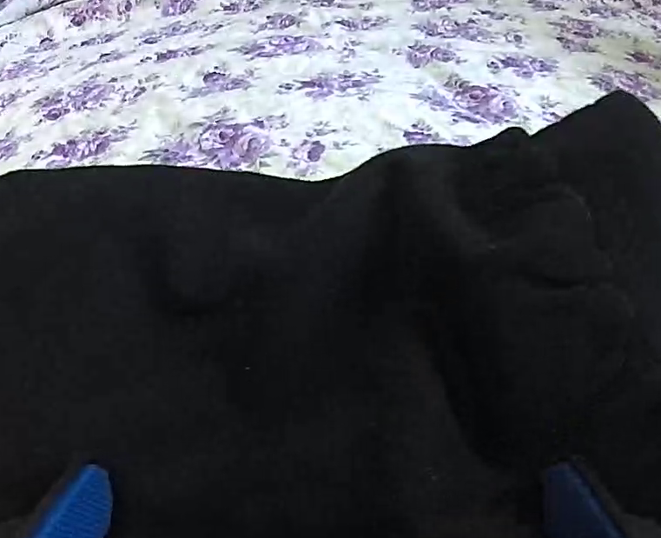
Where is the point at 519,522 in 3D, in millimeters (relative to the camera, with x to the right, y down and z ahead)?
(41, 53, 100)

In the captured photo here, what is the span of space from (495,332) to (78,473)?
0.10 metres

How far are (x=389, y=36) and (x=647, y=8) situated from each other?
42.8cm

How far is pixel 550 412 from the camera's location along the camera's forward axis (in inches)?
4.49

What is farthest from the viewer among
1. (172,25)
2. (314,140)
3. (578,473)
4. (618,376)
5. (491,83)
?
(172,25)

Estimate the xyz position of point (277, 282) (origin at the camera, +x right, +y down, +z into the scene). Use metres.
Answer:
(-0.013, 0.003, 0.131)

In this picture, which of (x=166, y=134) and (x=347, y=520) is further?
(x=166, y=134)

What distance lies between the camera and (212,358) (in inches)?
4.76

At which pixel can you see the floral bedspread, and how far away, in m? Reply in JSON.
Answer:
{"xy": [335, 34], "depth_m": 0.418}

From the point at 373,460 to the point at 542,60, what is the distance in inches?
15.00

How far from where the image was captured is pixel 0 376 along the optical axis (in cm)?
11.2

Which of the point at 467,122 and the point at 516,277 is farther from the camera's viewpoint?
the point at 467,122

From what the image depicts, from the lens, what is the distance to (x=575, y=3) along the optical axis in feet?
1.79

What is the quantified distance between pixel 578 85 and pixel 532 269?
288 millimetres

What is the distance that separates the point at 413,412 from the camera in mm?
112

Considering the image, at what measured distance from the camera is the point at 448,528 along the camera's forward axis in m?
0.10

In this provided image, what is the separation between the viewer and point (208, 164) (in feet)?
0.87

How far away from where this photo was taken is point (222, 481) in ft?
0.34
